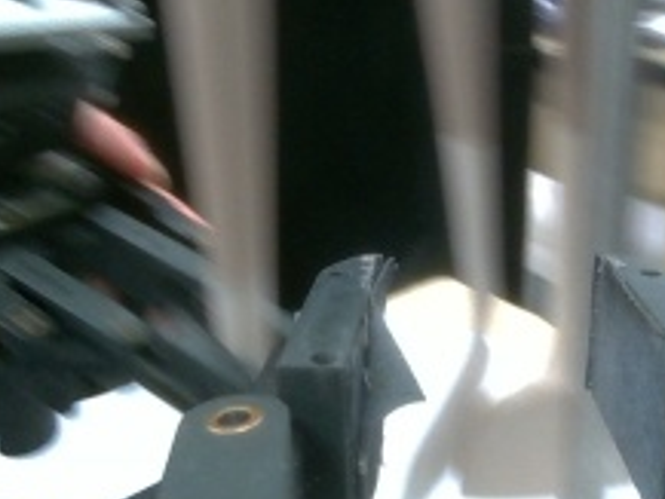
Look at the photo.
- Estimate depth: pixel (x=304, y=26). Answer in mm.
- From the lens, pixel (x=304, y=26) is about 1126 millimeters away.
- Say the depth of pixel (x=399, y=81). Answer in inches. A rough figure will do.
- Pixel (x=399, y=81) is at a depth of 50 inches.
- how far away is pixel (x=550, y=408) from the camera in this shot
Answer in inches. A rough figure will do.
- Pixel (x=550, y=408) appears at a camera distance of 11 inches.
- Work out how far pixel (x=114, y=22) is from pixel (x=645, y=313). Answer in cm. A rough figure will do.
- distance from pixel (x=114, y=22) to pixel (x=645, y=313) is roughly 19 centimeters
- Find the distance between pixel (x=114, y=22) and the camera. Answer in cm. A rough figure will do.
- Pixel (x=114, y=22) has a depth from the camera of 22 centimeters.
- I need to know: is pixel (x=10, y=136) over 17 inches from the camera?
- No
